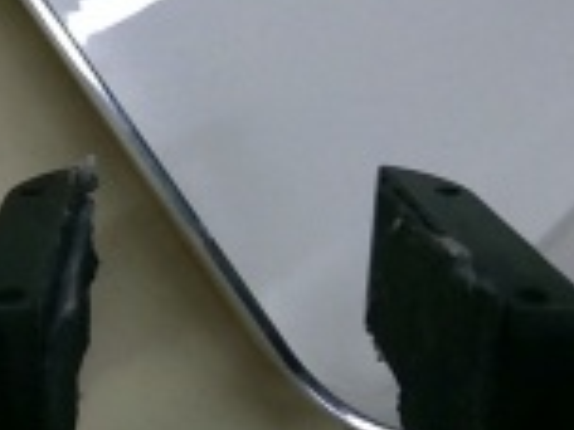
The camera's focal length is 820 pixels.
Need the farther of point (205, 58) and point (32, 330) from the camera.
point (205, 58)
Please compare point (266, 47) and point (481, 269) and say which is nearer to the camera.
point (481, 269)
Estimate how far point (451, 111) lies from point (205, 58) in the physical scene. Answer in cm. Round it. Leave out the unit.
6
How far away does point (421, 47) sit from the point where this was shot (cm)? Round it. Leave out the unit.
19
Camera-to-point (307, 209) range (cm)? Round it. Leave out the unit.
16
